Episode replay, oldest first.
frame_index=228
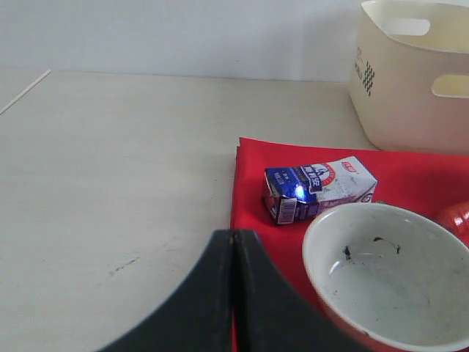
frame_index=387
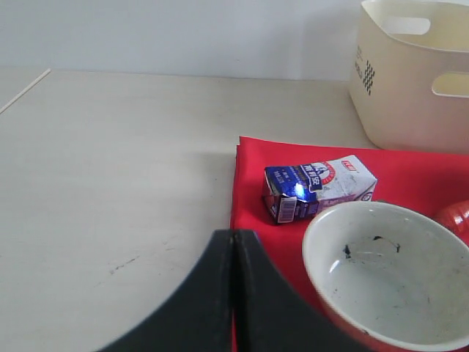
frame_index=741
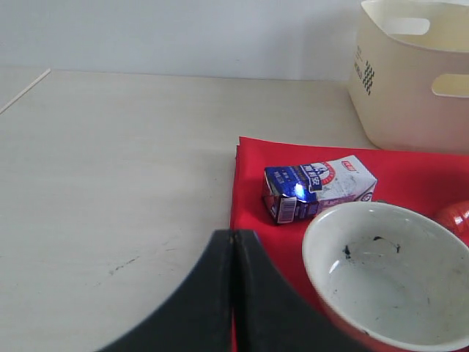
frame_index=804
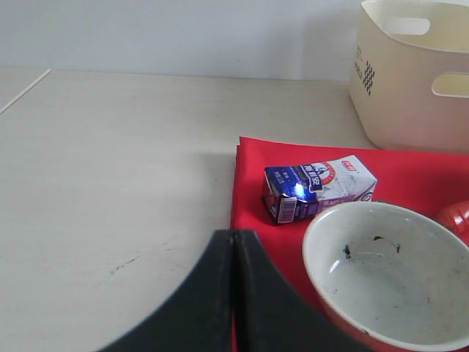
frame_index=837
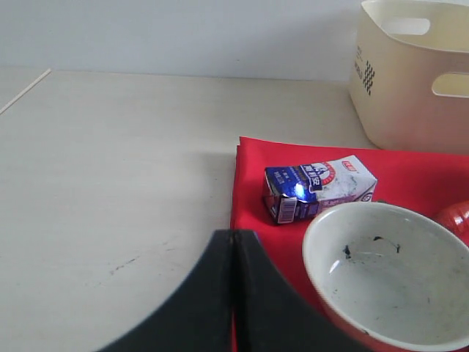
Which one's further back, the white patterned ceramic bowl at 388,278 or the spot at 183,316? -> The farther one is the white patterned ceramic bowl at 388,278.
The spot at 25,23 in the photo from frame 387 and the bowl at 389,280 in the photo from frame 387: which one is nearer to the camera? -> Going with the bowl at 389,280 in the photo from frame 387.
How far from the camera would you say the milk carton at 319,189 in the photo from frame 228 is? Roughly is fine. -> 34 centimetres.
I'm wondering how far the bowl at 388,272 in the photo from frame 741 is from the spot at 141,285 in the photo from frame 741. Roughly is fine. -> Just about 21 centimetres.
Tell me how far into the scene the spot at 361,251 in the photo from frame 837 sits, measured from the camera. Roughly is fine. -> Approximately 32 centimetres.
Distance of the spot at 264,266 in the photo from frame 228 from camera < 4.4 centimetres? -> nope
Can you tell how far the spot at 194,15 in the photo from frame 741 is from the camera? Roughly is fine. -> 61 centimetres from the camera.
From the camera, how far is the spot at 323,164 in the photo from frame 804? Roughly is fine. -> It's roughly 36 centimetres from the lens.
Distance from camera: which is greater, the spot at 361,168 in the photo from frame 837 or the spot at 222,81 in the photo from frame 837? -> The farther one is the spot at 222,81 in the photo from frame 837.
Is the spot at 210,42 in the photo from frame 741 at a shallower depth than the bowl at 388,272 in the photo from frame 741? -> nope
